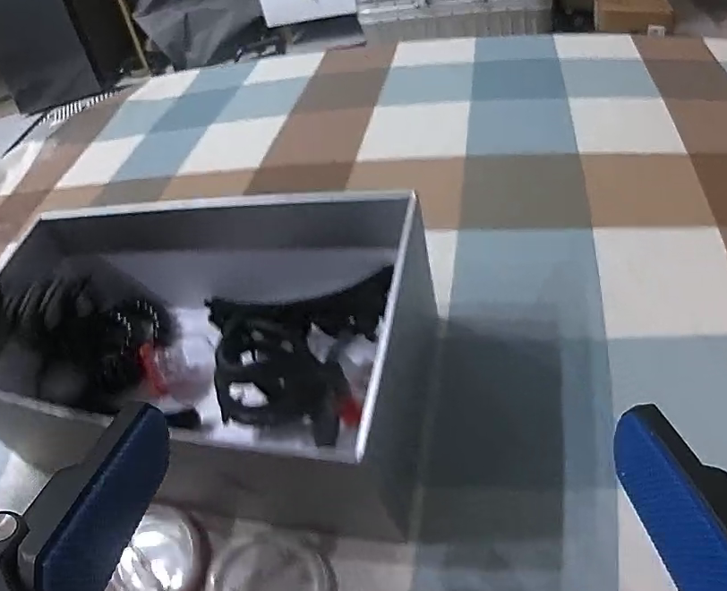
Operator: Does the camera see pixel (672, 397) from a shorter distance than pixel (714, 18)?
1. No
2. Yes
Robot: 2
Operator: Distance of pixel (401, 438) from the lens?
1. 26.1cm
2. 15.7cm
Robot: 2
Operator: Estimate how far from the lens pixel (337, 127) is.
1. 74.1cm
2. 34.8cm
Robot: 2
